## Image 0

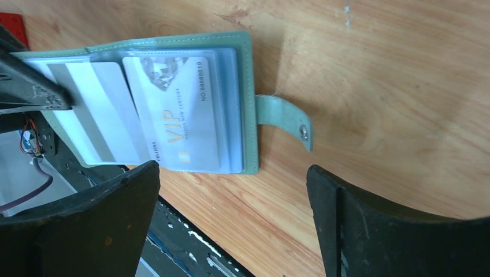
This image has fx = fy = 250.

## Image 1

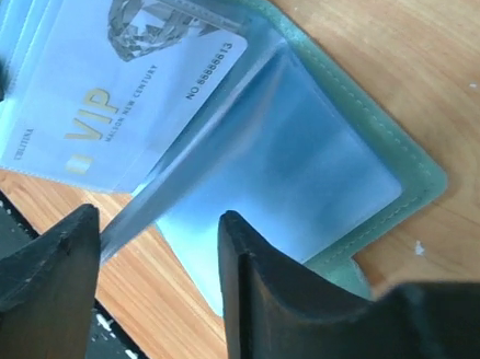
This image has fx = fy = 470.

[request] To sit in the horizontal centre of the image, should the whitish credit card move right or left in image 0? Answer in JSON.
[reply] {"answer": "right"}
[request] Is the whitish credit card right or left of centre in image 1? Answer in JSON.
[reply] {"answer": "left"}
